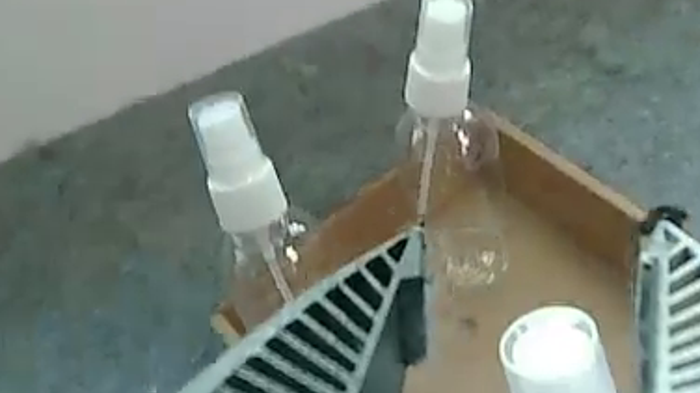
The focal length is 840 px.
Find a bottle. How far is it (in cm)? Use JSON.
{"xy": [464, 259], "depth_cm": 38.8}
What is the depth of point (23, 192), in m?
0.460
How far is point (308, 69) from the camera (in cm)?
49.9
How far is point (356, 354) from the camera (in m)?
0.107
